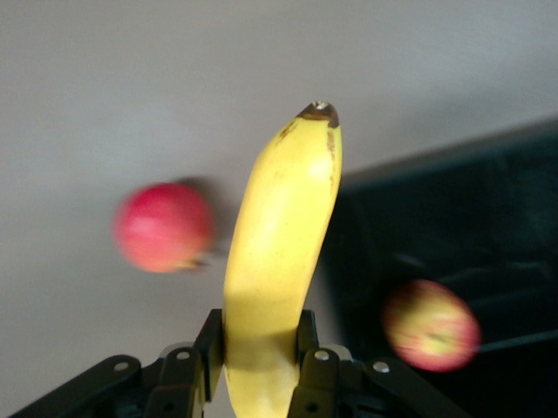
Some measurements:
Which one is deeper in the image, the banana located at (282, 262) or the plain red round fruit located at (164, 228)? The plain red round fruit.
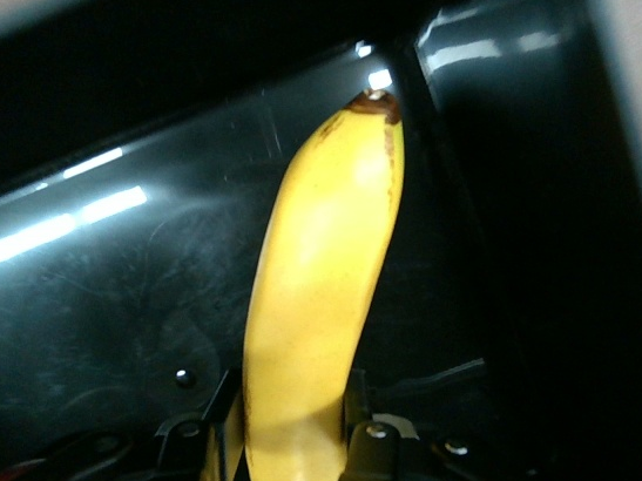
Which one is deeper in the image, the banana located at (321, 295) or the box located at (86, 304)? The box.
